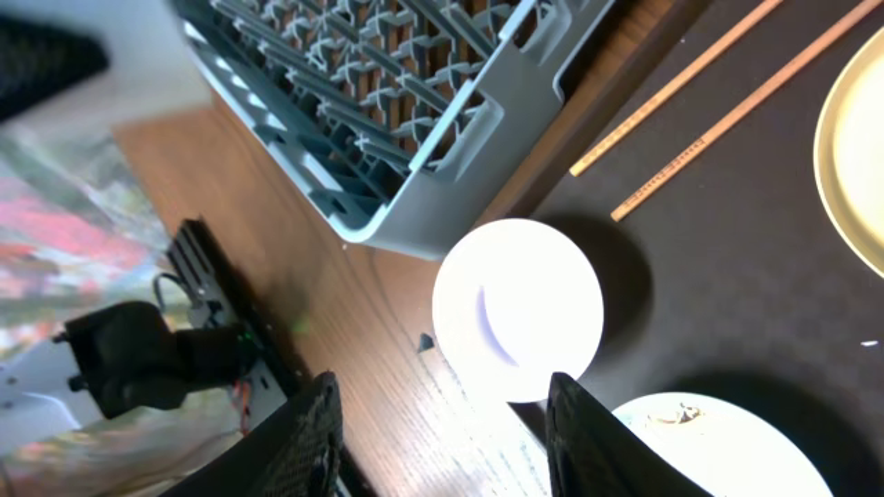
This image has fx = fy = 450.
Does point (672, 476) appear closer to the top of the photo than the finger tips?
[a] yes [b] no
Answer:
b
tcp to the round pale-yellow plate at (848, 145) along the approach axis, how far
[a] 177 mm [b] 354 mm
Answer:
a
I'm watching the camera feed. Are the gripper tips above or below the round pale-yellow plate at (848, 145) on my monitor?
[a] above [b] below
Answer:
b
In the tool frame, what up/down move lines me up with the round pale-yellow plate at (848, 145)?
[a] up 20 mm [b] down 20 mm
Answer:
a
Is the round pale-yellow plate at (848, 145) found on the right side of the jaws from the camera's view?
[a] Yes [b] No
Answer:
a
